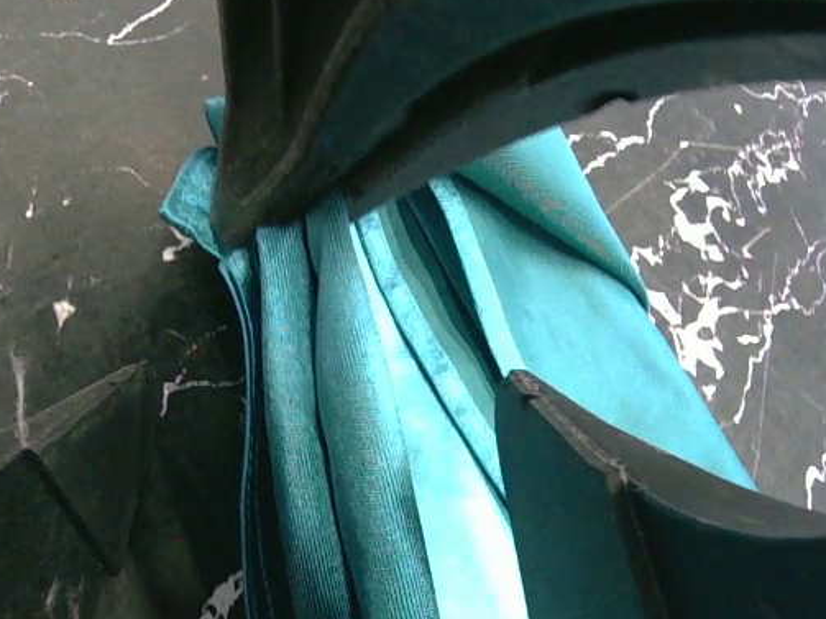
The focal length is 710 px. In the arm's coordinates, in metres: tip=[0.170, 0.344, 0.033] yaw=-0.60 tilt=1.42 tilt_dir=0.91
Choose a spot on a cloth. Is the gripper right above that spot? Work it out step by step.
Cloth: at (473, 284)
Spot straight below the gripper: (318, 383)
Error right in the picture ≈ 0.046 m
Error up in the picture ≈ 0.040 m
Picture right, in the arm's axes = (cos(yaw), sin(yaw)) = (cos(-0.60), sin(-0.60)) = (0.825, -0.565)
Picture up, in the arm's axes = (-sin(yaw), cos(yaw)) = (0.565, 0.825)
Move = error right × picture right + error up × picture up = 0.046 × (0.825, -0.565) + 0.040 × (0.565, 0.825) = (0.061, 0.007) m
New position = tip + move = (0.170, 0.344) + (0.061, 0.007) = (0.231, 0.351) m
Length of the move = √(0.061² + 0.007²) = 0.061 m
Lined up (within 0.02 m)? 0.061 ≥ 0.02, so no
